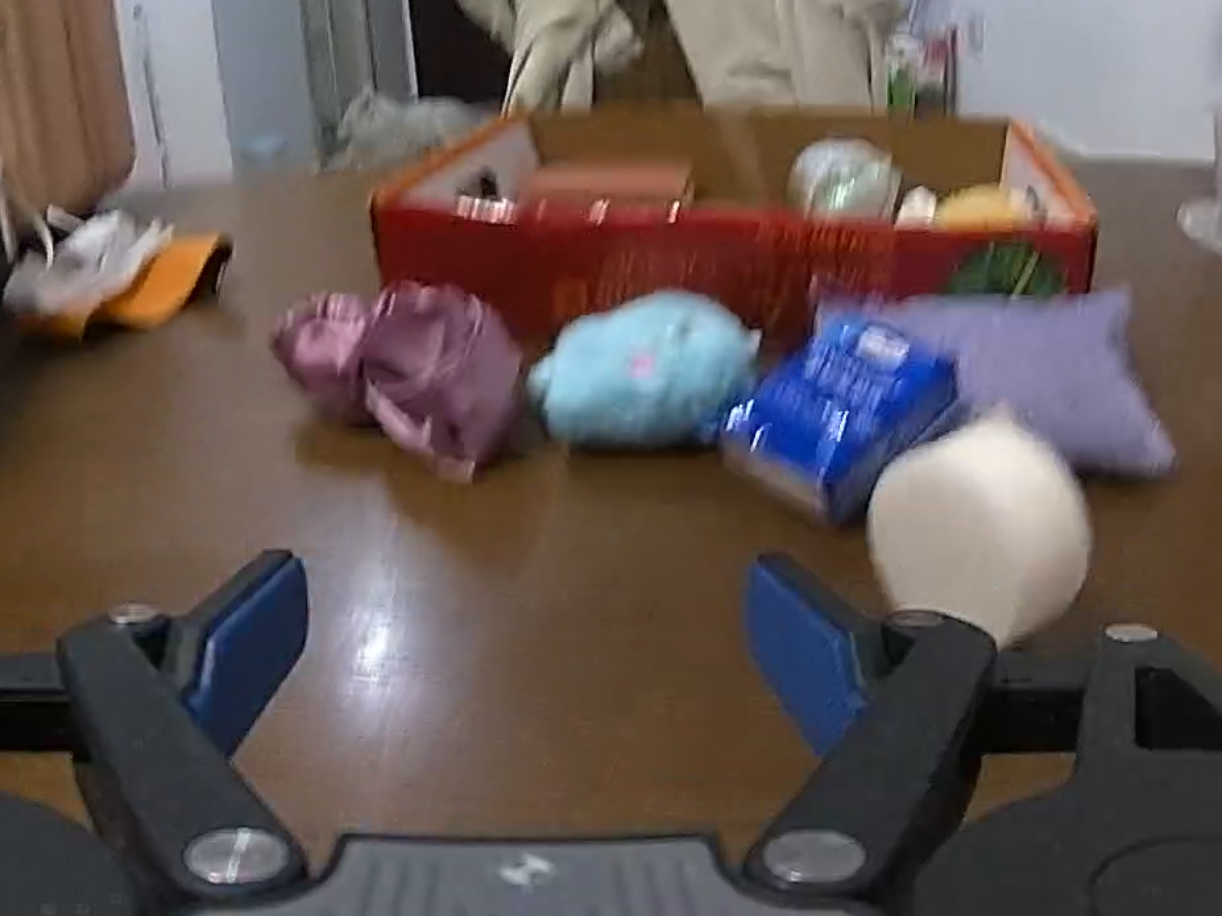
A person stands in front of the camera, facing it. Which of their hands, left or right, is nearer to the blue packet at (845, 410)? left
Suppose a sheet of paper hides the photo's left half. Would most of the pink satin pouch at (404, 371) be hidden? yes
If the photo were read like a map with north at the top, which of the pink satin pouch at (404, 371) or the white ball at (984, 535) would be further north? the pink satin pouch
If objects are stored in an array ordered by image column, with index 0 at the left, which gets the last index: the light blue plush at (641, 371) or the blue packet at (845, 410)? the blue packet
